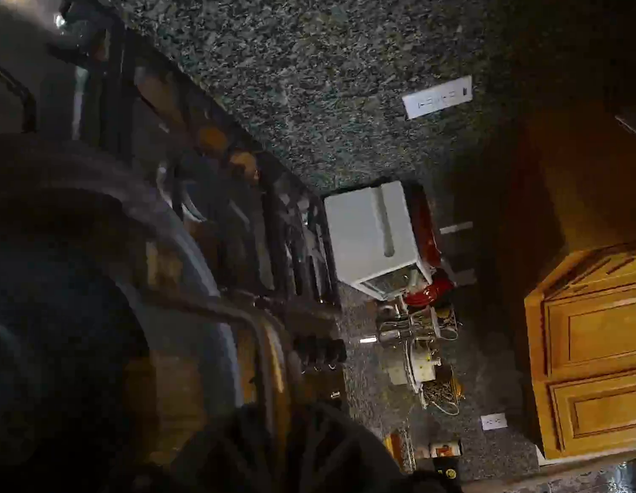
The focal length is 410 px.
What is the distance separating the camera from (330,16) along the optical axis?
1.643ft

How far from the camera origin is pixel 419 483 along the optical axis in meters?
0.08

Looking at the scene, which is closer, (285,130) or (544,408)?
(285,130)

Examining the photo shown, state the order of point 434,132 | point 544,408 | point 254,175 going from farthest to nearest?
point 544,408 → point 434,132 → point 254,175

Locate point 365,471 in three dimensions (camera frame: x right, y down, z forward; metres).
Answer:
(0.011, 0.047, 0.082)

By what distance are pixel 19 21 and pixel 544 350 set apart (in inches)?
66.41

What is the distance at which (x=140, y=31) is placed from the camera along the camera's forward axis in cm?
45.9

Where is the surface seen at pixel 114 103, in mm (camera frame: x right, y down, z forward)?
(-173, -125, 339)

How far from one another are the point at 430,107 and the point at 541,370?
1250 mm

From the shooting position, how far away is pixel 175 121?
16.76 inches

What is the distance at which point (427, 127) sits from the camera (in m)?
0.79

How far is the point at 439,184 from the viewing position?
1.07 m

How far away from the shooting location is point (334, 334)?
0.78 m

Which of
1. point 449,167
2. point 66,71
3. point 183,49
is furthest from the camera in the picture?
point 449,167

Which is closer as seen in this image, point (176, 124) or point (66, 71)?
point (66, 71)

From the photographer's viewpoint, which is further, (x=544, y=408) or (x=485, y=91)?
(x=544, y=408)

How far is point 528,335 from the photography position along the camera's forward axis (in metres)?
1.45

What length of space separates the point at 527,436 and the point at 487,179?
1.35 meters

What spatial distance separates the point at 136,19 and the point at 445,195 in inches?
35.53

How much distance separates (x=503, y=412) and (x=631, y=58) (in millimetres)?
1664

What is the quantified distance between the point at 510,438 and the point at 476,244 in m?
0.93

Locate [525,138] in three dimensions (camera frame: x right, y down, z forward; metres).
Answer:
(0.420, -0.221, 0.833)

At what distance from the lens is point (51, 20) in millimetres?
287
